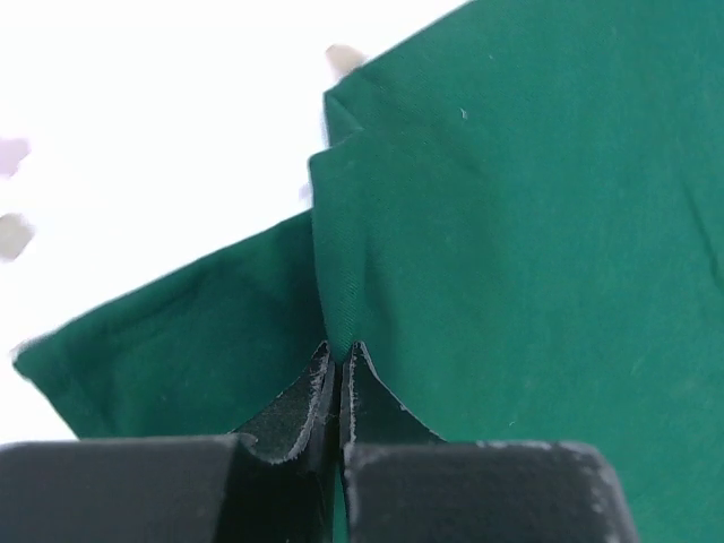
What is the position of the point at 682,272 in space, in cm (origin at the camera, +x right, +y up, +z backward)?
(13.1, 0.1, -18.3)

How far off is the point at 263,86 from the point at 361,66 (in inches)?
1.25

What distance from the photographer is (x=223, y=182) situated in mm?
133

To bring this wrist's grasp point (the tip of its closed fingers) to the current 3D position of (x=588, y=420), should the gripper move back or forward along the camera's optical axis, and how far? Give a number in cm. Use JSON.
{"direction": "forward", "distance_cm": 3.3}

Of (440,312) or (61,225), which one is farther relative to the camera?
(440,312)

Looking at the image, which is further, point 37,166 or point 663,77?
point 663,77

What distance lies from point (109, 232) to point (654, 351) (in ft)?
0.687

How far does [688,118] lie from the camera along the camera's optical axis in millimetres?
173

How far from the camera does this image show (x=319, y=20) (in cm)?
13.3

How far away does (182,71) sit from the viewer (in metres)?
0.127

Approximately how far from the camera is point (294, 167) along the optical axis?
0.137m

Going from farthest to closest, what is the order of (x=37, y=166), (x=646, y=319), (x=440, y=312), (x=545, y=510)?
(x=646, y=319) → (x=440, y=312) → (x=37, y=166) → (x=545, y=510)

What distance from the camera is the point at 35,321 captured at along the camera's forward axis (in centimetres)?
12.5

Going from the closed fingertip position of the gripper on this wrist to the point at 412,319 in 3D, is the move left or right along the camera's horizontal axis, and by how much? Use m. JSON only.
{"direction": "right", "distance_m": 0.023}

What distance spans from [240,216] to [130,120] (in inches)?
1.59

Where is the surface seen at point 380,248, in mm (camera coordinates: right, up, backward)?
(4, 9, -146)

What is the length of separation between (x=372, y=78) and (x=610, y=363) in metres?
0.145

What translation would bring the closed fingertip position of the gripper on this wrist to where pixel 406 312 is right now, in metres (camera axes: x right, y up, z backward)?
(0.021, 0.011, -0.004)

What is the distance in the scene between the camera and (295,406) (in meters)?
0.090

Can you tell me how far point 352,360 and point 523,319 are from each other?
7.9cm

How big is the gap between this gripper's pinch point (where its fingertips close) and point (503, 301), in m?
0.062

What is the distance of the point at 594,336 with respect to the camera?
177 millimetres

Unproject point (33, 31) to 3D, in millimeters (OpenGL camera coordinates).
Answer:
(-90, 65, -117)

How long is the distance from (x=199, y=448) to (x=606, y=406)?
0.191 m

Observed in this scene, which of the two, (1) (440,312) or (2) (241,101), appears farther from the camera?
(1) (440,312)

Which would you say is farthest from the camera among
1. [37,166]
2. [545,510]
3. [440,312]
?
[440,312]

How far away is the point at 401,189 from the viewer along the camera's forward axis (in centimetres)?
14.7
